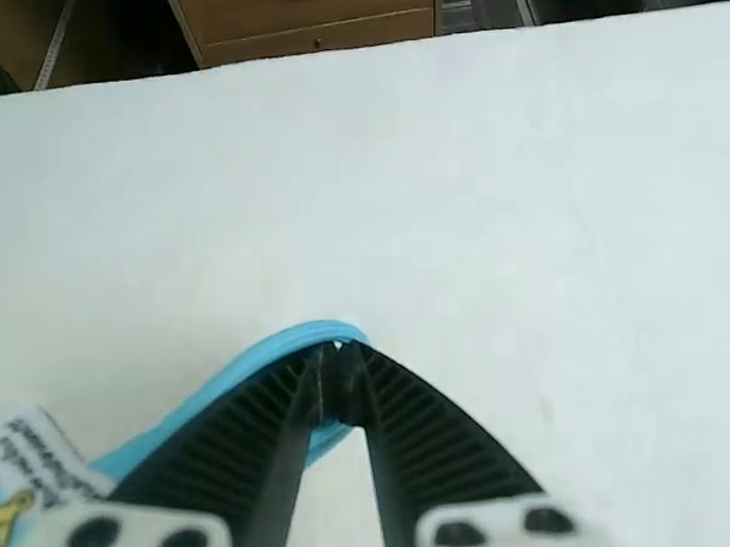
**Which sits in front relative to the camera, point column 262, row 406 or point column 55, row 526?**
point column 55, row 526

**What distance separates point column 290, row 196 from point column 262, row 406? Write numbers in words.**
twenty-two centimetres

**How far away from the viewer does point column 555, row 195 sit? Write numbers in words.**
twenty-nine centimetres

**How far is it from point column 526, row 181 over to point column 55, row 526? Write numbers in words.**
twenty-seven centimetres

**Camera-wise, point column 548, row 225 or point column 507, row 508, which is closer?**
point column 507, row 508

